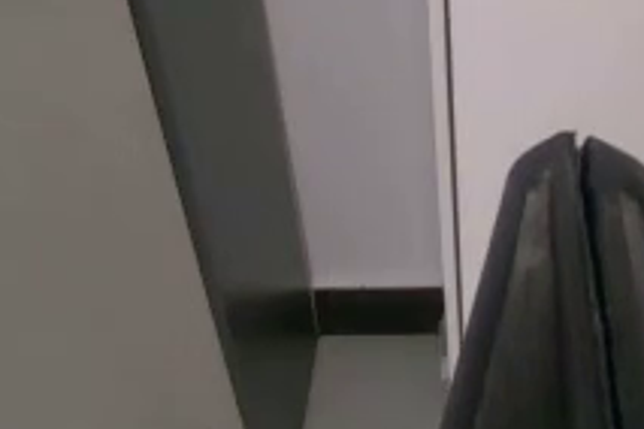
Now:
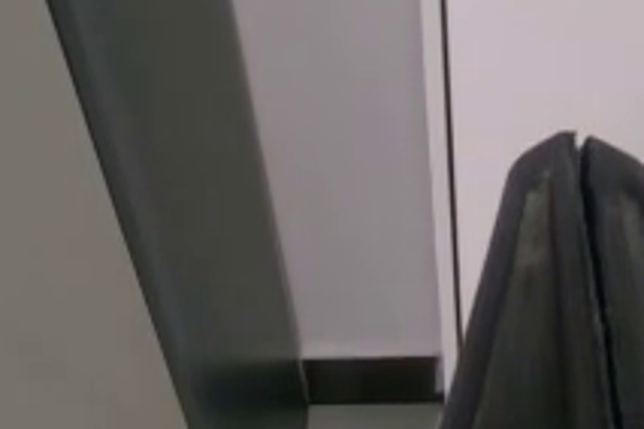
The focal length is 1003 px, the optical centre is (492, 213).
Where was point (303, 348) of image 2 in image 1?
[314, 279]
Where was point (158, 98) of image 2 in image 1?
[193, 13]
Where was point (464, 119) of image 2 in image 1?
[459, 22]
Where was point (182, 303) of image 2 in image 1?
[211, 200]
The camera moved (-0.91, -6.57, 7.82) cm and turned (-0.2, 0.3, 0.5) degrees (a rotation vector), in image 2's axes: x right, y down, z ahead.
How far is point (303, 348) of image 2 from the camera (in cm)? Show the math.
Match in image 1: (314, 279)
Lens distortion: small
With the camera's turn undone = (314, 279) rotated by (0.2, -0.3, -0.5) degrees = (309, 277)
Parallax in y = 277 − 348 = -71 px
Pixels from centre = 277 − 213 = 64 px
Depth = (focal length × move down − pixels from centre × move ahead) / parallax = (1003 × (-6.57) − 64 × 7.82) / (-71) = (-6589.71 − 500.48) / (-71) = -7090.19 / (-71) = 99.9 cm
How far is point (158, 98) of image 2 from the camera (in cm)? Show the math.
Match in image 1: (193, 13)
Lens distortion: small
With the camera's turn undone = (193, 13) rotated by (0.2, -0.3, -0.5) degrees = (185, 12)
Parallax in y = 12 − 98 = -86 px
Pixels from centre = 12 − 213 = -201 px
Depth = (focal length × move down − pixels from centre × move ahead) / parallax = (1003 × (-6.57) − (-201) × 7.82) / (-86) = (-6589.71 − (-1571.82)) / (-86) = -5017.89 / (-86) = 58.3 cm
